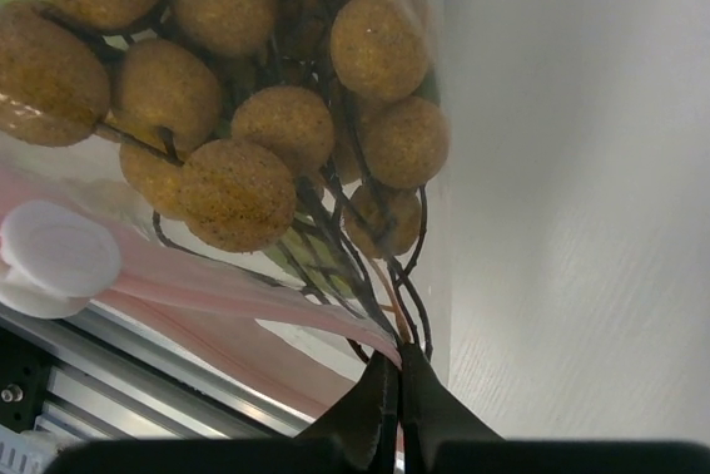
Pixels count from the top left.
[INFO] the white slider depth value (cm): 7.3
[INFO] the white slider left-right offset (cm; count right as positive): -5.0
